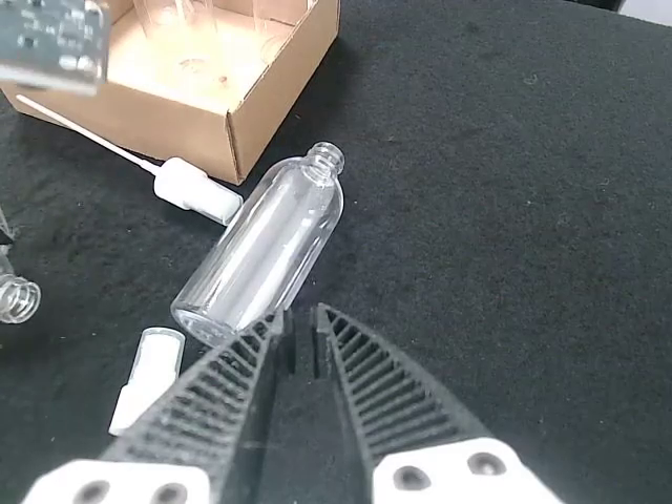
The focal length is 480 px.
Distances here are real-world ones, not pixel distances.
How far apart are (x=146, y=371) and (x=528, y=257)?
0.18 meters

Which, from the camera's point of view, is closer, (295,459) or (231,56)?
(295,459)

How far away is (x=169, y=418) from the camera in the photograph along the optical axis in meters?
0.09

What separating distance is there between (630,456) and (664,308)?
0.239 ft

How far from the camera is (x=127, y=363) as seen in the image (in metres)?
0.20

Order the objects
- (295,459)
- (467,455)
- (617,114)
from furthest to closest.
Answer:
(617,114) → (295,459) → (467,455)

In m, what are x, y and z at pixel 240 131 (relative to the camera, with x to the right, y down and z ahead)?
(-0.042, -0.054, 0.226)

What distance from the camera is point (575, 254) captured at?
0.770 feet

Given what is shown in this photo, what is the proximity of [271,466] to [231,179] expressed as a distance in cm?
13.8

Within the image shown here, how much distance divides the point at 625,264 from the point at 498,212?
6.4cm

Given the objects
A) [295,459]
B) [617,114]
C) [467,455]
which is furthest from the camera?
[617,114]

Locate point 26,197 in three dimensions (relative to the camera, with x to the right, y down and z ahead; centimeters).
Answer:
(-15.6, -2.5, 24.6)

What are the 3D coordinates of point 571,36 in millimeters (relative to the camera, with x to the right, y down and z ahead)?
(162, -140, 319)

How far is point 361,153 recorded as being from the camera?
0.869 ft

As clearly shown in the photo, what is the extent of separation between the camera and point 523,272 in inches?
9.03

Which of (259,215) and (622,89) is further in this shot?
(622,89)

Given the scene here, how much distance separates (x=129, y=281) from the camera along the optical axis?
22.4 centimetres

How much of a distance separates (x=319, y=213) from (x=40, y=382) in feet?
0.45

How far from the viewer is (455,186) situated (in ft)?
0.83

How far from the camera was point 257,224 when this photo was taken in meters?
0.20

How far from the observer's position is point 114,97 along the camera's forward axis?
0.24 metres

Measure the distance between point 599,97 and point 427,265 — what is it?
0.16 meters

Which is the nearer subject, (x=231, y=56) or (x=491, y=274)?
(x=491, y=274)
